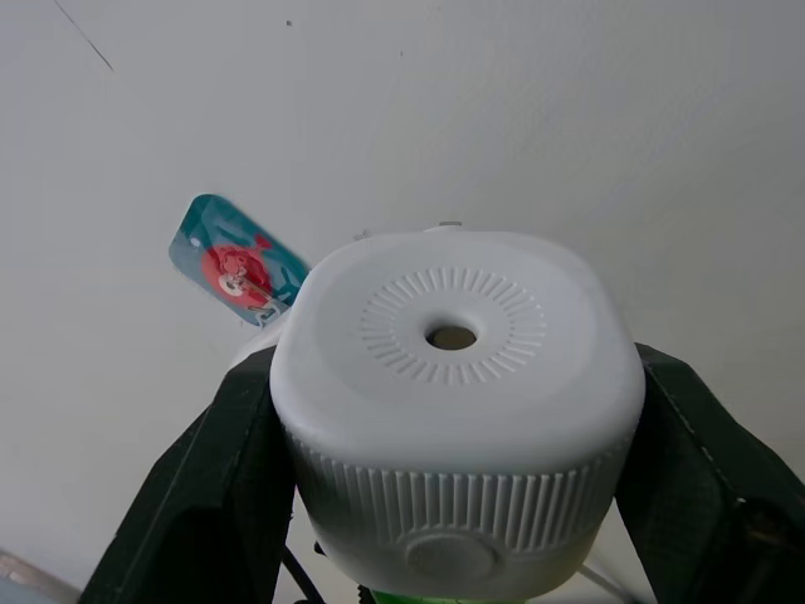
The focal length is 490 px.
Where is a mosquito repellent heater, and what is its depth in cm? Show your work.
Pixel: (457, 374)
Edge pixels: (274, 404), (636, 424)
Apparent size = sqrt((636 - 274)^2 + (424 - 404)^2) = 363 px
True size: about 5.0 cm
Depth = focal length * true size / apparent size = 490 * 5.0 / 363 = 6.7 cm
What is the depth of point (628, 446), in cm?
6.9
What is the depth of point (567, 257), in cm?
8.8
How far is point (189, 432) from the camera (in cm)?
6.5
